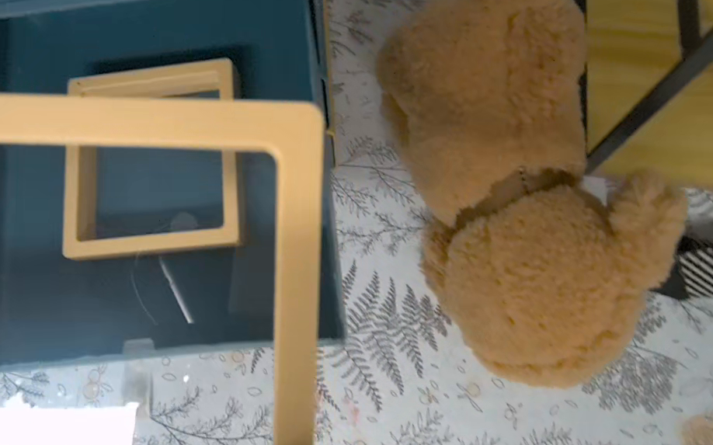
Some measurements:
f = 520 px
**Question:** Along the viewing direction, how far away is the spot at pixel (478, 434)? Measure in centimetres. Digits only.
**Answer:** 38.3

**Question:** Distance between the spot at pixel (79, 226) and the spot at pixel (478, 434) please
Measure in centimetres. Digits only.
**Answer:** 29.1

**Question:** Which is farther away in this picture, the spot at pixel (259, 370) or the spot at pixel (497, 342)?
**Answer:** spot at pixel (259, 370)

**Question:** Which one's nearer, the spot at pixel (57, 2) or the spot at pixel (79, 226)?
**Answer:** spot at pixel (57, 2)

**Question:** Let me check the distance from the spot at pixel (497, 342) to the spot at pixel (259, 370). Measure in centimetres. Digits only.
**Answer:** 17.4

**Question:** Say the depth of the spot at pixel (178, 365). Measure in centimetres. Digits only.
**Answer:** 39.3

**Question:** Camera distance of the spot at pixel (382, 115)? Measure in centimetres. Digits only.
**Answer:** 43.6

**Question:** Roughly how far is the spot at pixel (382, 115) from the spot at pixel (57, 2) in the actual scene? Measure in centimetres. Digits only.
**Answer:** 27.5

